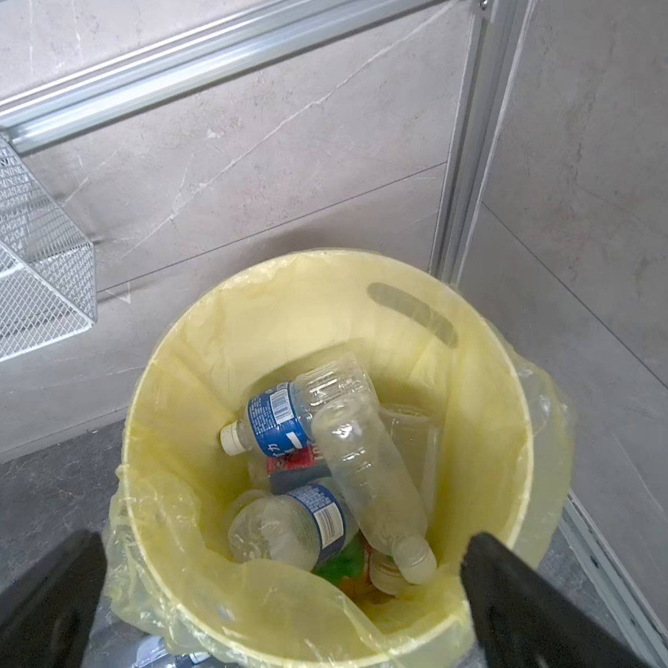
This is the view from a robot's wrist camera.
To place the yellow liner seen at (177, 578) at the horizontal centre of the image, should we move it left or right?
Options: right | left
right
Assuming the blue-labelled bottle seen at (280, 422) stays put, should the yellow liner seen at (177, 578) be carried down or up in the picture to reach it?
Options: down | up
up
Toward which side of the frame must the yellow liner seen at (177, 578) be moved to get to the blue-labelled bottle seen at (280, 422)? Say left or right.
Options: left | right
right
